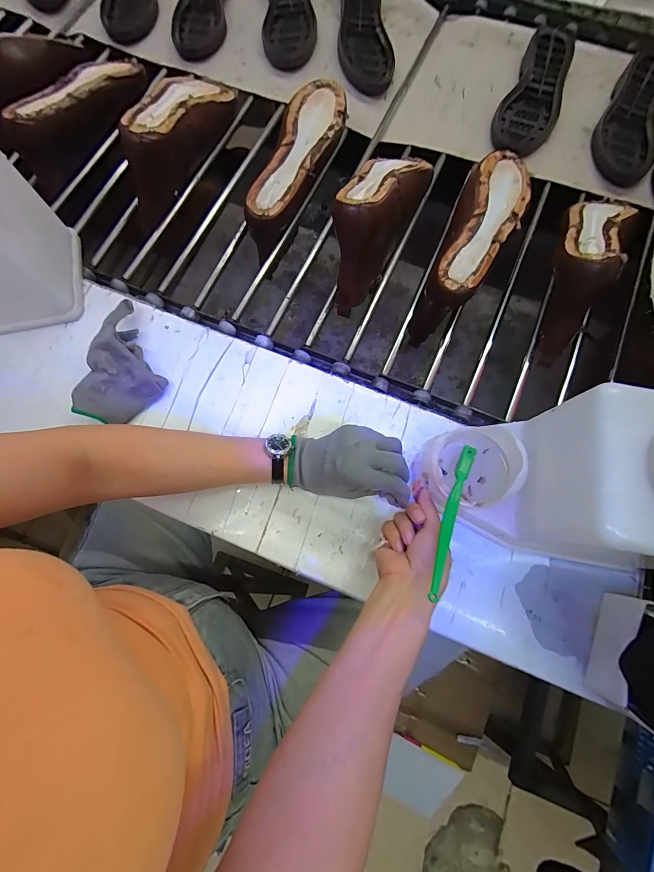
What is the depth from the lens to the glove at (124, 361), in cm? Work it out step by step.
Edge pixels: (124, 299), (124, 424)
True size parallel to the image plane ≈ 15.0 cm
Apparent size = 424 − 299 = 125 px
Focal length ≈ 360 px
Depth = focal length × true size ÷ apparent size = 360 × 15.0 ÷ 125 = 43.2 cm
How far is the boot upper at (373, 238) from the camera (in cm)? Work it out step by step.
Edge pixels: (423, 160), (337, 314)
True size parallel to the image plane ≈ 24.1 cm
Apparent size = √((423 − 337)² + (314 − 160)²) = 176 px
Depth = focal length × true size ÷ apparent size = 360 × 24.1 ÷ 176 = 49.3 cm
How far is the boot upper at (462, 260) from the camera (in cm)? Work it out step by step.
Edge pixels: (497, 151), (418, 346)
True size parallel to the image plane ≈ 31.6 cm
Apparent size = √((497 − 418)² + (346 − 151)²) = 210 px
Depth = focal length × true size ÷ apparent size = 360 × 31.6 ÷ 210 = 54.2 cm
